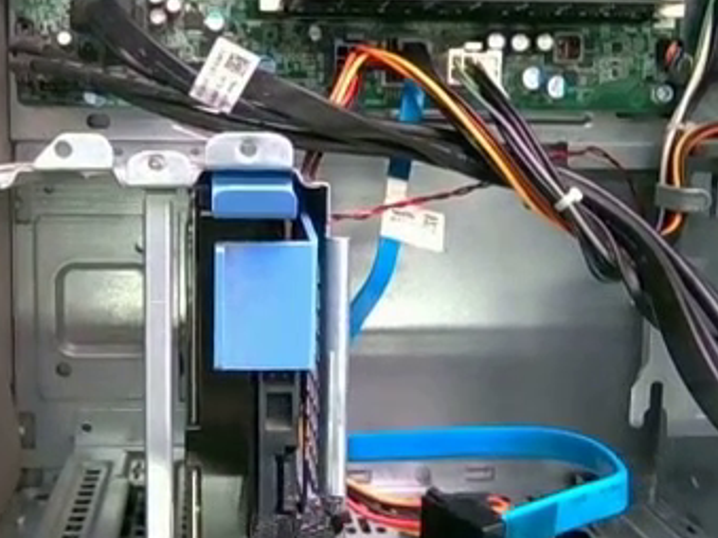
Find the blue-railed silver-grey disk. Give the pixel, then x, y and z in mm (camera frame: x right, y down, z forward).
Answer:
(265, 310), at (-19, 8, 168)

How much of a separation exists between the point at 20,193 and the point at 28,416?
0.085 meters

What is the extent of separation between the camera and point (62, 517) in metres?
0.262

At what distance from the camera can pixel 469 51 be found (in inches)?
11.32

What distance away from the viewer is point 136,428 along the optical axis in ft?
1.051

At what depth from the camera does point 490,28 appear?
304mm

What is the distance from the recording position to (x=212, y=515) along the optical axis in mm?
177

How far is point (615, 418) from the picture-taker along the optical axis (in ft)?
1.184

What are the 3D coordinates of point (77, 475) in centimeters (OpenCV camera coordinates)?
(-10.2, 7.5, 29.6)

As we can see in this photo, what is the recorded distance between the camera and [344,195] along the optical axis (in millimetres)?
271

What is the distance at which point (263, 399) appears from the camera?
175 mm

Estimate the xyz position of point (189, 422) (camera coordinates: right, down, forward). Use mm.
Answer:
(-36, 32, 174)

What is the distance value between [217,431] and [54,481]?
0.541ft

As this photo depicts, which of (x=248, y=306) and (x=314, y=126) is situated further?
(x=314, y=126)

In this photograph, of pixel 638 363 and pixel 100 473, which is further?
pixel 638 363

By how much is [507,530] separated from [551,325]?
0.678ft

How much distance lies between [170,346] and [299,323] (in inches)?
1.05

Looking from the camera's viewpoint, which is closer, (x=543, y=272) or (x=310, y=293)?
(x=310, y=293)
